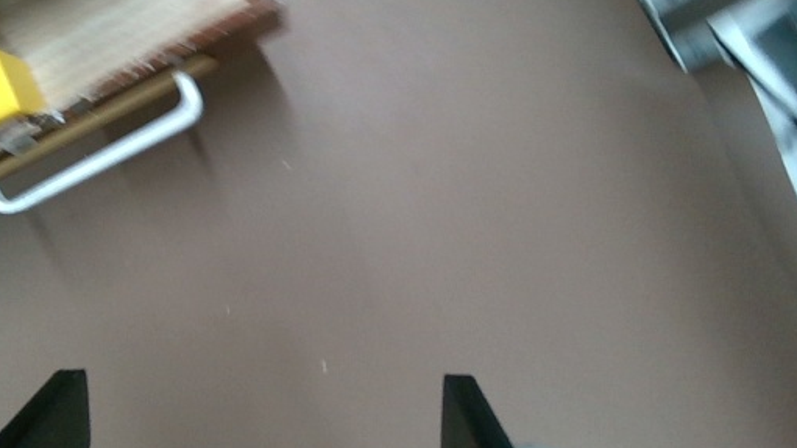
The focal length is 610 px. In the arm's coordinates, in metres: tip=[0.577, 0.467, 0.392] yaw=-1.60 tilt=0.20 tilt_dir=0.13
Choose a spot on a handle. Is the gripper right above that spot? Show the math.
Handle: pixel (105, 156)
Going straight down, the gripper lands at: (310, 269)
Gap right in the picture ≈ -0.139 m
Gap up in the picture ≈ 0.093 m
Picture right, in the arm's axes = (cos(yaw), sin(yaw)) = (cos(-1.60), sin(-1.60)) = (-0.029, -1.000)
Picture up, in the arm's axes = (-sin(yaw), cos(yaw)) = (1.000, -0.029)
Move = gap right × picture right + gap up × picture up = -0.139 × (-0.029, -1.000) + 0.093 × (1.000, -0.029) = (0.097, 0.136) m
New position = tip + move = (0.577, 0.467) + (0.097, 0.136) = (0.674, 0.603) m
Length of the move = √(0.097² + 0.136²) = 0.167 m
Lined up (within 0.02 m)? 0.167 ≥ 0.02, so no
